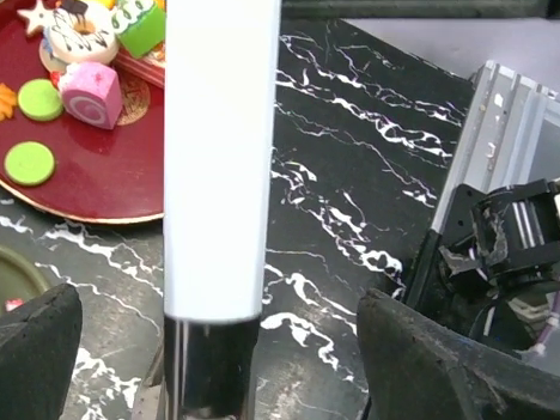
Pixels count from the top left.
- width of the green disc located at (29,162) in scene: 4.7 cm
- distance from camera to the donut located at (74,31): 47.8 cm
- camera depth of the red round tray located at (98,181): 49.8 cm
